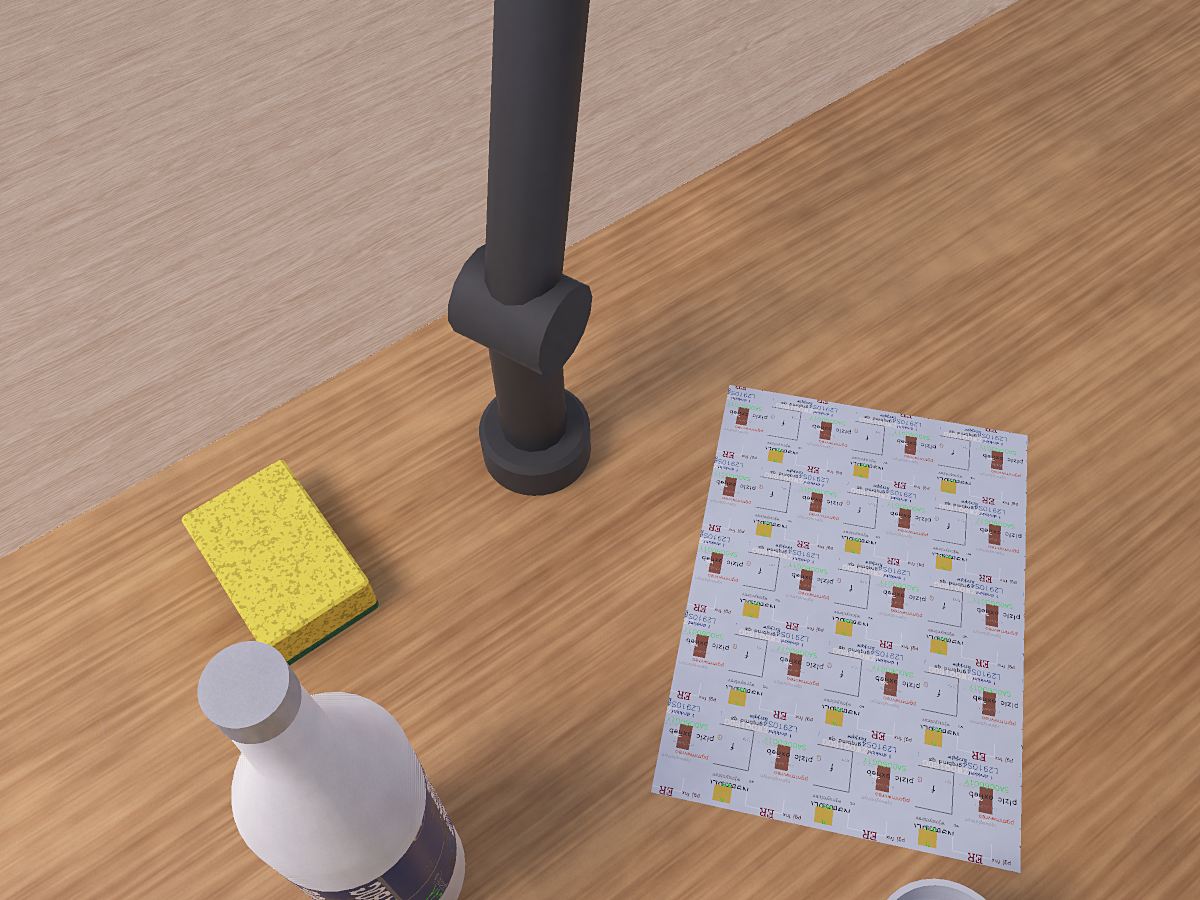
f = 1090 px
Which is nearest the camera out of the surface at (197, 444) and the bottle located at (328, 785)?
the bottle located at (328, 785)

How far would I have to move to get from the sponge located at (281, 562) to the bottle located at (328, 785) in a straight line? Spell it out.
twenty-eight centimetres

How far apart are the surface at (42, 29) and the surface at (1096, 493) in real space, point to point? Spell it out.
two hundred nineteen centimetres

